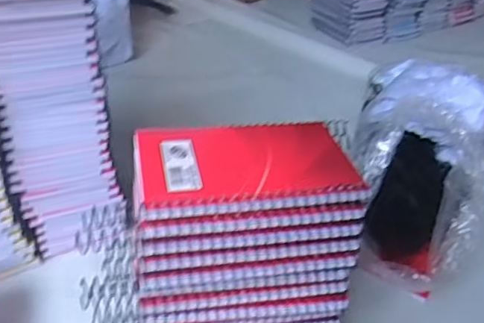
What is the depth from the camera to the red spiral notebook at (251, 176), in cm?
32.3
